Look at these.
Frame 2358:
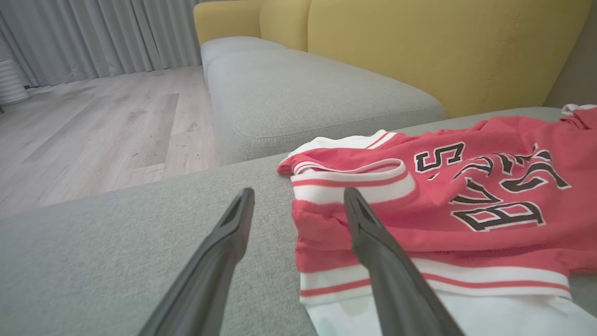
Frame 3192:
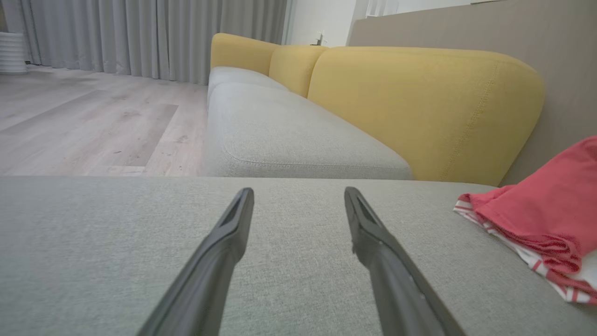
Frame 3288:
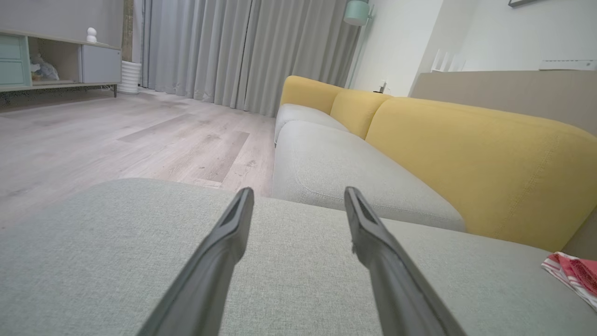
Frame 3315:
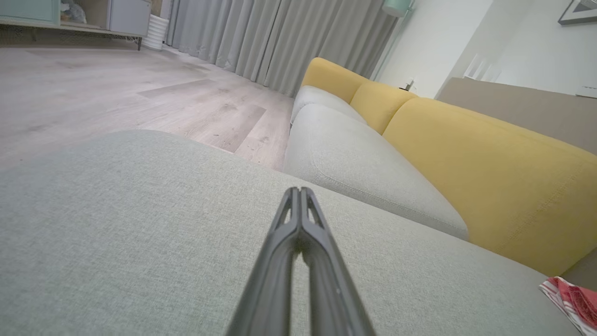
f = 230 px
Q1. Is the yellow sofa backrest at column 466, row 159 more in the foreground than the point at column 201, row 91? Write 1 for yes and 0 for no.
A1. 1

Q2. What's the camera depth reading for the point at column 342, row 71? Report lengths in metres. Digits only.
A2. 2.583

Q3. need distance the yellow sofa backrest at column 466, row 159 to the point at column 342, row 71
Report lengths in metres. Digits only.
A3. 2.088

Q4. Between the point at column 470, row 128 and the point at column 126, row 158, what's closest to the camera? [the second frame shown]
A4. point at column 470, row 128

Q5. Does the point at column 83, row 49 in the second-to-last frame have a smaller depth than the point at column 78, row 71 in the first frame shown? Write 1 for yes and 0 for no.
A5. 1

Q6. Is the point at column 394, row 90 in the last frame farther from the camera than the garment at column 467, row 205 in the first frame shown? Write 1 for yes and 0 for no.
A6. 1

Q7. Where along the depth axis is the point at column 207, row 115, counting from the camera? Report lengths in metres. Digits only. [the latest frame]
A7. 1.520

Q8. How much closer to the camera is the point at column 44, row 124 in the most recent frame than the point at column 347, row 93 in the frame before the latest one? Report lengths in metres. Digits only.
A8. 1.498

